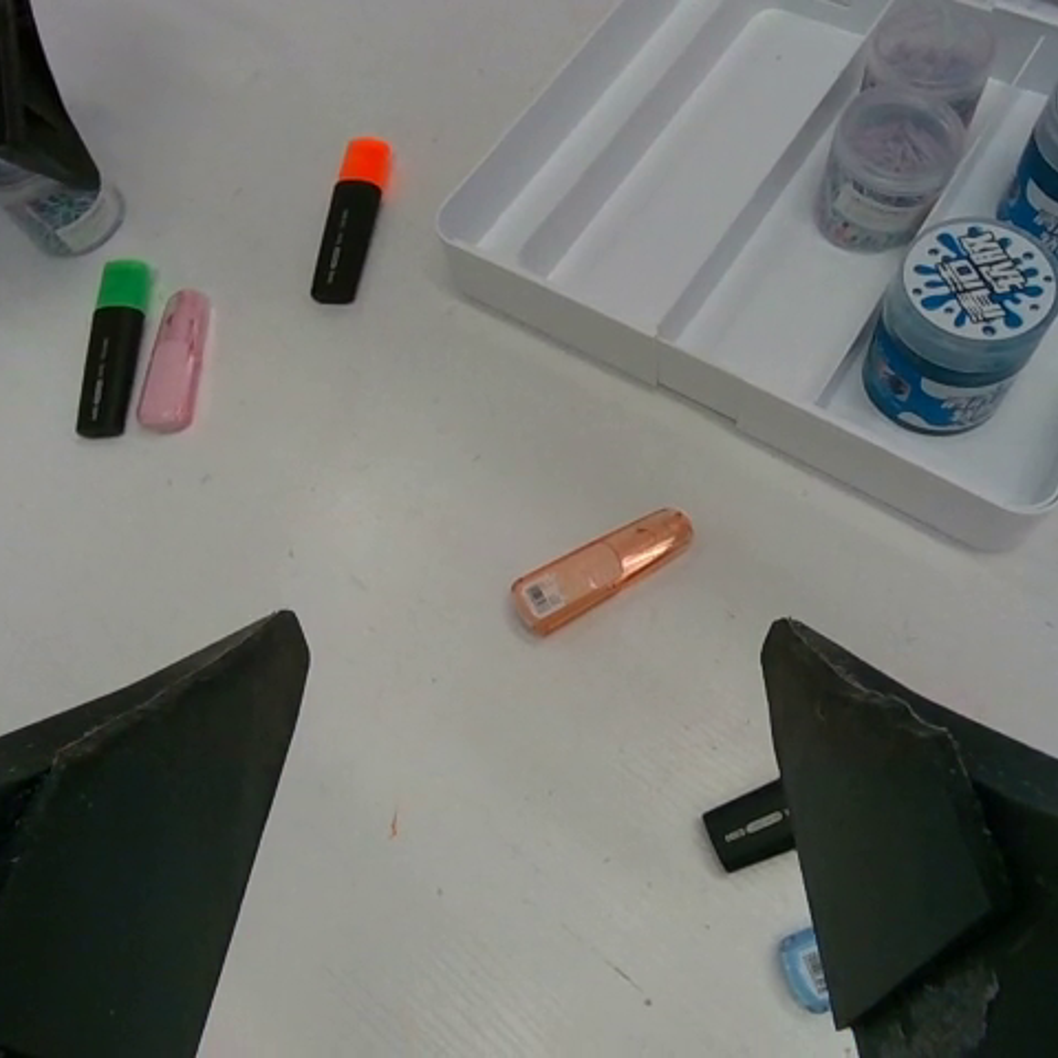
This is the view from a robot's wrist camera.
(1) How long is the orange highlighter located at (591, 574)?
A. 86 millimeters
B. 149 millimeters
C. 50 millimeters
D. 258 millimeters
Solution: A.
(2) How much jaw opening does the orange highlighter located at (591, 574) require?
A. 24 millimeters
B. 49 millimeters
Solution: A.
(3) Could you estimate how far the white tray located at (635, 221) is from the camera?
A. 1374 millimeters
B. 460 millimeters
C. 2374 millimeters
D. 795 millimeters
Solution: B.
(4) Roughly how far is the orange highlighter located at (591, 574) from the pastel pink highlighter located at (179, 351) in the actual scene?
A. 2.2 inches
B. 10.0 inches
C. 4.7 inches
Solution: B.
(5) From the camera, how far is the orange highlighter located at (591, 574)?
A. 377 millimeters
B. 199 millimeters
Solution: A.
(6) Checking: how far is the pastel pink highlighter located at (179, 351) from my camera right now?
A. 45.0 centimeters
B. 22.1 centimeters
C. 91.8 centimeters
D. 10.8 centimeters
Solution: A.
